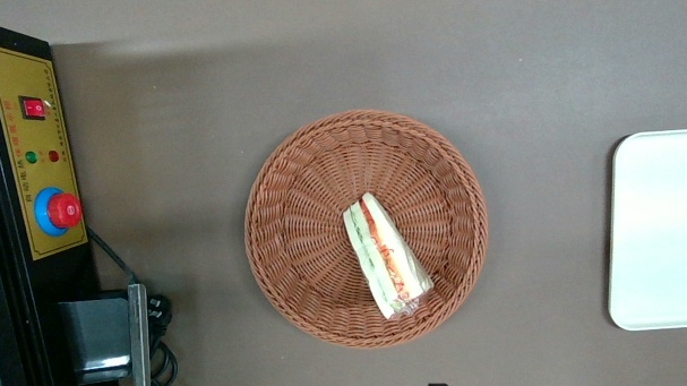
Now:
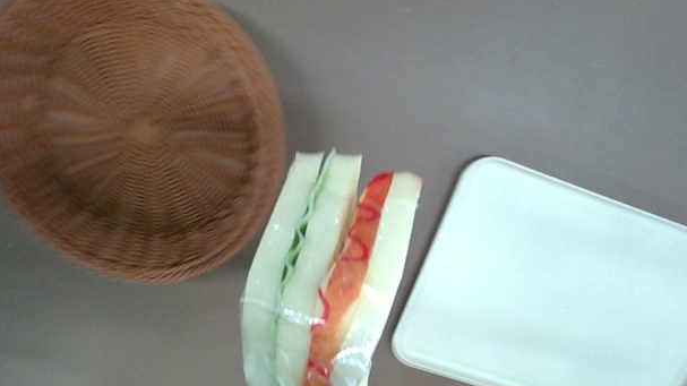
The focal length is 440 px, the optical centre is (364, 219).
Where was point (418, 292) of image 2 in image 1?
[615, 266]
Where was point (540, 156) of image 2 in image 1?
[669, 118]
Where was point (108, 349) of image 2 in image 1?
out of view
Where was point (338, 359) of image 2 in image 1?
out of view
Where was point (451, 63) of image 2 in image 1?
[570, 81]
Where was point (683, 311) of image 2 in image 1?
out of view
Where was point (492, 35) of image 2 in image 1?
[593, 47]
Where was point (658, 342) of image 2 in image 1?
out of view
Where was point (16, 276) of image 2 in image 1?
[295, 380]
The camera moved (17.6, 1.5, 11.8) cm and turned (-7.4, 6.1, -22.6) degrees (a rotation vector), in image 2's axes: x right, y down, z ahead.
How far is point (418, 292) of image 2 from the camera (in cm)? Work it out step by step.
Same point in image 1: (615, 266)
Lens distortion: small
With the camera's turn undone = (615, 266) rotated by (7.4, -6.1, 22.6) degrees = (530, 287)
Shift in x = 530 - 418 = 112 px
Pixels from centre = 530 - 364 = 166 px
Depth = (focal length * move right - pixels from centre * move ahead) / shift = (440 * 17.6 - 166 * 11.8) / 112 = (7744 - 1958.8) / 112 = 5785.2 / 112 = 51.7 cm
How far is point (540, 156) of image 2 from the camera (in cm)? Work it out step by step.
Same point in image 1: (669, 118)
Lens distortion: small
With the camera's turn undone = (669, 118) rotated by (7.4, -6.1, 22.6) degrees = (635, 179)
Shift in x = 635 - 540 = 95 px
Pixels from centre = 635 - 364 = 271 px
Depth = (focal length * move right - pixels from centre * move ahead) / shift = (440 * 17.6 - 271 * 11.8) / 95 = (7744 - 3197.8) / 95 = 4546.2 / 95 = 47.9 cm
